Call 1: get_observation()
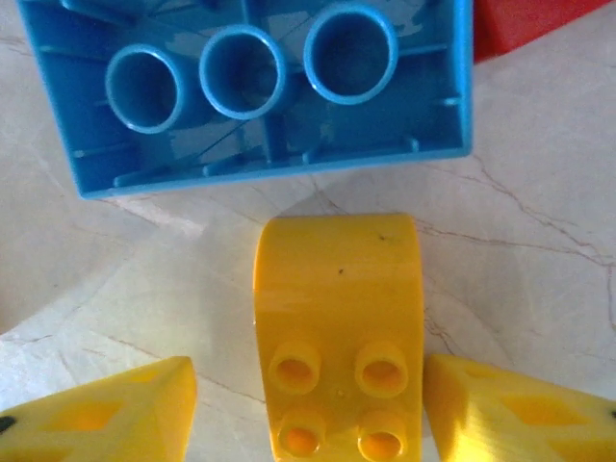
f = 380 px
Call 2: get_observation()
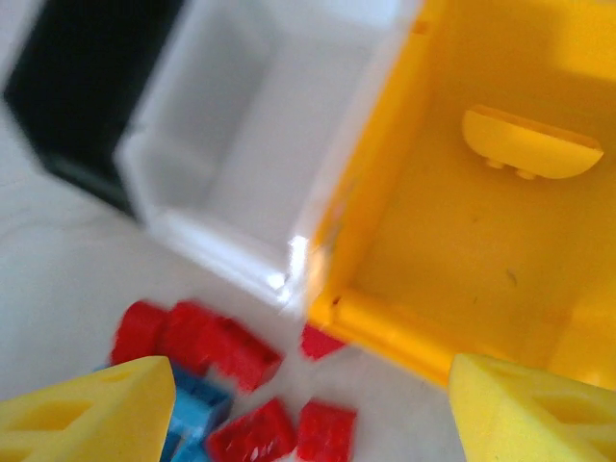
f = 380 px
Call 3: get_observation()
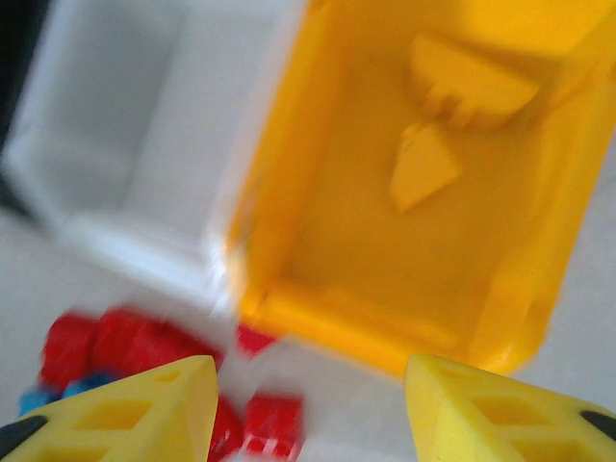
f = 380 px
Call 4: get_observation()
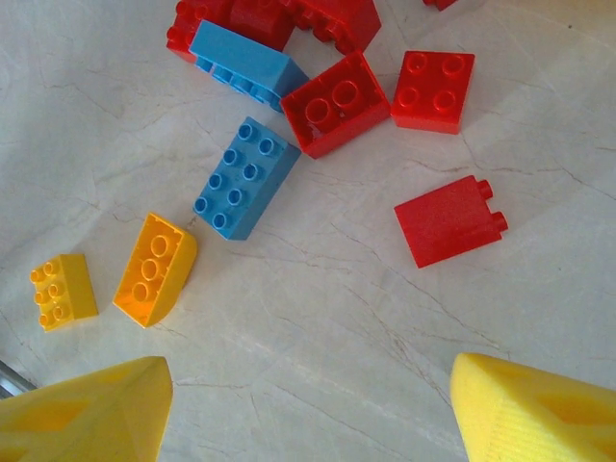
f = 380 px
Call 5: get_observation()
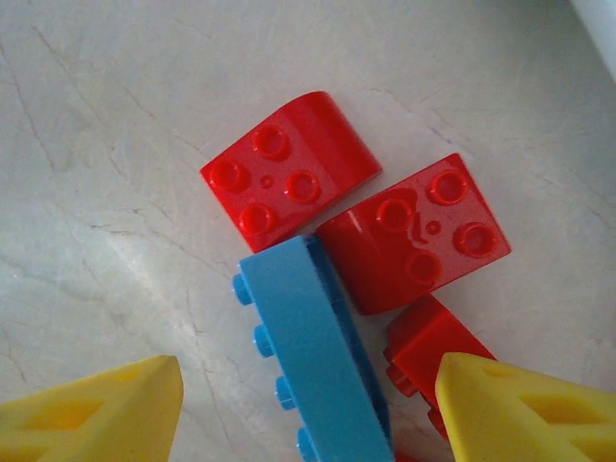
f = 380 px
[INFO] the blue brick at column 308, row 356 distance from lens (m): 0.10
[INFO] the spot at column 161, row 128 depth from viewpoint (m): 0.14
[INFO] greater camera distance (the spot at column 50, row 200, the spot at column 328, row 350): spot at column 50, row 200
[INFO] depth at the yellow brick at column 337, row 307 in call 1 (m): 0.07
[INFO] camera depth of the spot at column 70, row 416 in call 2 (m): 0.07
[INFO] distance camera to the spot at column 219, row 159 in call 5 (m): 0.11
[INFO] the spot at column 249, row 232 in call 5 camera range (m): 0.11
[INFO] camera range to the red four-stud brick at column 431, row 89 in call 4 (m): 0.17
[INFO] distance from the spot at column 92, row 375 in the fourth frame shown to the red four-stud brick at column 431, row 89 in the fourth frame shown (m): 0.17
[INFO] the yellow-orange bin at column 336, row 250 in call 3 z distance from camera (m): 0.22
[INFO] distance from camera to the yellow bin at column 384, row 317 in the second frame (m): 0.19
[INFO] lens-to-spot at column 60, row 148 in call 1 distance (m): 0.09
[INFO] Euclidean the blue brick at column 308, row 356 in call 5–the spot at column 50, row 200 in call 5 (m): 0.12
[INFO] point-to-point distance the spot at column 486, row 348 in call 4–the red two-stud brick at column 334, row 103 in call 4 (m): 0.14
